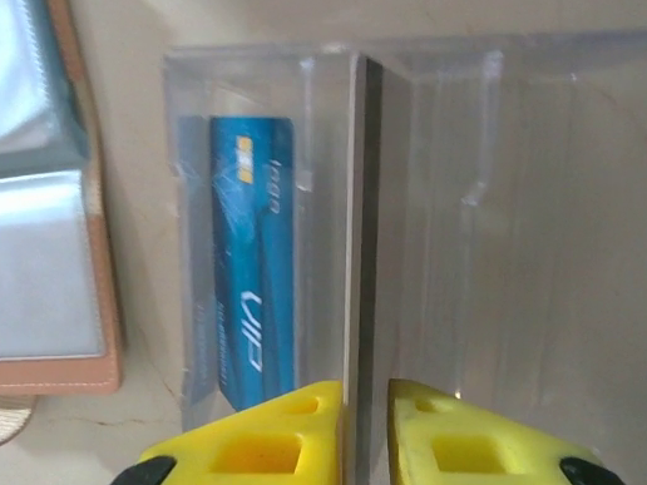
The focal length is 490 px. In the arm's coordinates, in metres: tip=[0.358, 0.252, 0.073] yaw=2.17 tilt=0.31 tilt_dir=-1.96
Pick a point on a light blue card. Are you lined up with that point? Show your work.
Light blue card: pixel (252, 253)
Where the gripper would land: (397, 305)
Error right in the image ≈ -0.033 m
Error up in the image ≈ 0.021 m
Image right, in the arm's axes = (cos(yaw), sin(yaw)) = (cos(2.17), sin(2.17)) = (-0.564, 0.826)
Image up, in the arm's axes = (-sin(yaw), cos(yaw)) = (-0.826, -0.564)
Move = error right × image right + error up × image up = -0.033 × (-0.564, 0.826) + 0.021 × (-0.826, -0.564) = (0.001, -0.039) m
Goal = tip + move = (0.358, 0.252) + (0.001, -0.039) = (0.359, 0.213) m
Length of the move = √(0.001² + (-0.039)²) = 0.039 m
Lined up (within 0.02 m)? 0.039 ≥ 0.02, so no
